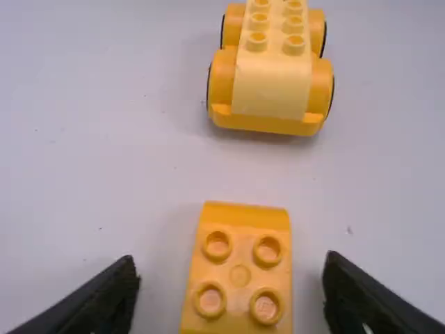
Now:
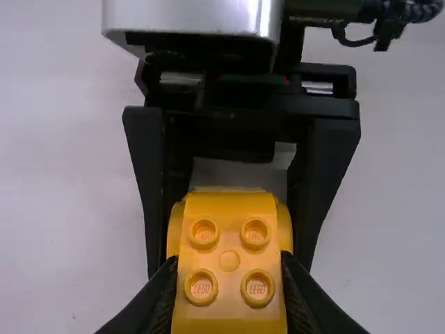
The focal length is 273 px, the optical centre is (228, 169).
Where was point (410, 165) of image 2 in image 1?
[419, 24]
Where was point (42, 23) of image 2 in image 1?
out of view
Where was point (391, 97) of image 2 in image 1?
out of view
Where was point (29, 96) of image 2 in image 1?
out of view
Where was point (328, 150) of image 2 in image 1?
out of view
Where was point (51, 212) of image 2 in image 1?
[114, 41]
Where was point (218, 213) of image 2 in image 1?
moved
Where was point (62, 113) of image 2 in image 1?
out of view
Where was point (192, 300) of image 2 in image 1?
moved
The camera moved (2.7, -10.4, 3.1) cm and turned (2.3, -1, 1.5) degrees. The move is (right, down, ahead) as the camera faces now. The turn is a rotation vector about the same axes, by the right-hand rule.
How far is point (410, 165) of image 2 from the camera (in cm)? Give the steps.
Same point in image 1: (419, 24)
Lens distortion: small
Without the rotation = (419, 24) rotated by (-2.3, 1, -1.5) degrees = (418, 31)
Disparity in y = 31 − 165 = -134 px
Pixels from centre = 31 − 169 = -138 px
Depth = (focal length × move down − pixels from centre × move ahead) ÷ disparity = (273 × (-10.4) − (-138) × 3.1) ÷ (-134) = (-2839.2 − (-427.8)) ÷ (-134) = -2411.4 ÷ (-134) = 18.0 cm
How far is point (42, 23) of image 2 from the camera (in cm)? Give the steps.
Same point in image 1: out of view, so can't triangulate
Estimated depth ≈ 29.7 cm
